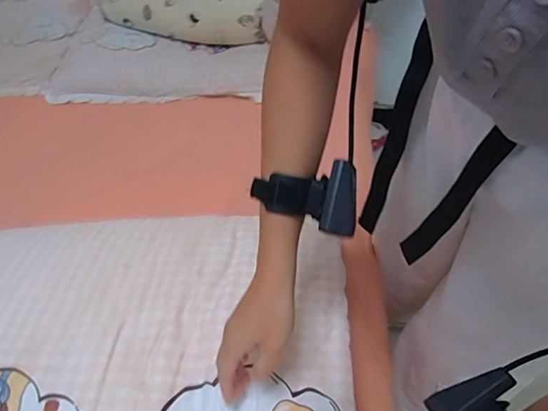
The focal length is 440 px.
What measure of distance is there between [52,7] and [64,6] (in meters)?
0.04

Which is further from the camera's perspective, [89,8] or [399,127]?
[89,8]

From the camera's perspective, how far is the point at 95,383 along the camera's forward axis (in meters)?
0.49

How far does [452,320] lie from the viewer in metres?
0.58

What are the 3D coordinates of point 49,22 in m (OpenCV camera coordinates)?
(-0.727, -0.590, 1.400)

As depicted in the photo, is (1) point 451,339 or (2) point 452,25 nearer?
(2) point 452,25

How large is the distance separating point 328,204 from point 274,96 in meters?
0.11

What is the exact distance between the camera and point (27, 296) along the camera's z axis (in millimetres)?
577

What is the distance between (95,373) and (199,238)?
243 millimetres

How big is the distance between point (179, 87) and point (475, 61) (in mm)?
1012

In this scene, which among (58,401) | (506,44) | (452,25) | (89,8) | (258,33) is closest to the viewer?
(506,44)

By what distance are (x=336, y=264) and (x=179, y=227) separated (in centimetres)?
25.6

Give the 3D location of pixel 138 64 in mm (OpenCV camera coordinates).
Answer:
(-383, -397, 1230)

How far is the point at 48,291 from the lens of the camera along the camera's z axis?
585mm

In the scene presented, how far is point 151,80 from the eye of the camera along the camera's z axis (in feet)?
3.94

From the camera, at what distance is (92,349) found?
520 millimetres

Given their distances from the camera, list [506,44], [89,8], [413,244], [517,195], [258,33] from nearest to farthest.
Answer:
[506,44]
[517,195]
[413,244]
[258,33]
[89,8]

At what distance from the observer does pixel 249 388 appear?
474 millimetres

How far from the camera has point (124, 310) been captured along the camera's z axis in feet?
1.84

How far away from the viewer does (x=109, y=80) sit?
1209 millimetres

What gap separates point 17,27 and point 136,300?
4.201 ft

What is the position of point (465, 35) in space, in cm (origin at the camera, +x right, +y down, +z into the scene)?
(11.1, -9.9, 26.5)

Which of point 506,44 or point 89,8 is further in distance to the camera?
point 89,8
